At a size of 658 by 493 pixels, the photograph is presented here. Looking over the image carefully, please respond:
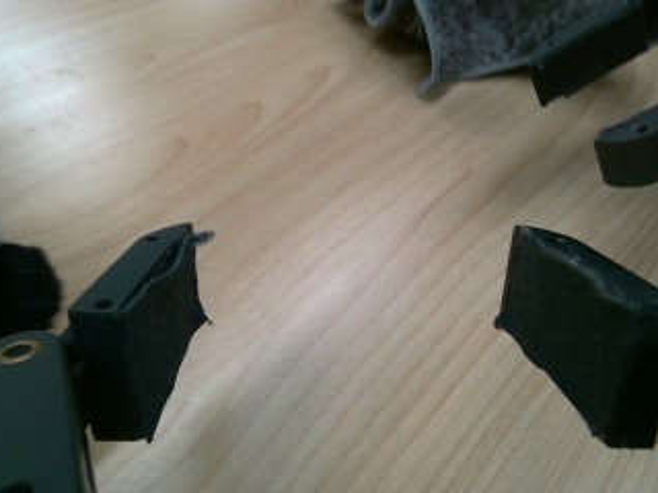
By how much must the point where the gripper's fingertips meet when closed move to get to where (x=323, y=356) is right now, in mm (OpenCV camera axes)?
(-6, 34, 36)

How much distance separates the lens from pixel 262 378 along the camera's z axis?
140mm

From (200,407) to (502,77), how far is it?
9.38 inches

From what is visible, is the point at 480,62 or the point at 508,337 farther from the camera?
the point at 480,62

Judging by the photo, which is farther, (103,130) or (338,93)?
(338,93)

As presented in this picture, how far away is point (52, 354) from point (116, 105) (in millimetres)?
170

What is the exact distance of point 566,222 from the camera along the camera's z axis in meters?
0.200

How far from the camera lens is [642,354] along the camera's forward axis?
0.222ft

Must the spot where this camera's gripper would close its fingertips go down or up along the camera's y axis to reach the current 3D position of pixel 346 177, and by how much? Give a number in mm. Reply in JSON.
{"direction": "up", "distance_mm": 32}

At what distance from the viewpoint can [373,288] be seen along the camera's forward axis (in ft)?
0.544

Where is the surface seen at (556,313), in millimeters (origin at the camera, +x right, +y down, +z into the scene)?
(42, 13, 85)

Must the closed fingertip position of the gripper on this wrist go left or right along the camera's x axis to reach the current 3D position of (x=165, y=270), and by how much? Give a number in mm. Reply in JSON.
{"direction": "left", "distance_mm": 35}

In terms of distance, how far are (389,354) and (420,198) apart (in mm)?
75

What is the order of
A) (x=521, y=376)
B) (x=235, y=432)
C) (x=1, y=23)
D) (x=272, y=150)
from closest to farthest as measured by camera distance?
(x=235, y=432) < (x=521, y=376) < (x=272, y=150) < (x=1, y=23)

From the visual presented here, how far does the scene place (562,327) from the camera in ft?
0.275

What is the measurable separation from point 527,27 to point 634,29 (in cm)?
9.2

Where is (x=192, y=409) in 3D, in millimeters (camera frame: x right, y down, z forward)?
(-41, 49, 132)

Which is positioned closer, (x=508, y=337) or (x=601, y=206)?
(x=508, y=337)

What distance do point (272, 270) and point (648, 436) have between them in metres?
0.118

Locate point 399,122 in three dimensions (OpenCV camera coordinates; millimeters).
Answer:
(35, -62, 223)

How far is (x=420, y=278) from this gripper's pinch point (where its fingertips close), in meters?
0.067

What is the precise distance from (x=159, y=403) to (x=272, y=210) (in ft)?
0.365

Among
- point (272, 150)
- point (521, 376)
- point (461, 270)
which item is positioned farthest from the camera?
point (272, 150)

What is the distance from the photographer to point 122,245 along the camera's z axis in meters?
0.160

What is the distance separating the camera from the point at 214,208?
0.577ft

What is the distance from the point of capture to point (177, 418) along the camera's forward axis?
0.426ft

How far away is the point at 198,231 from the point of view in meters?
0.168
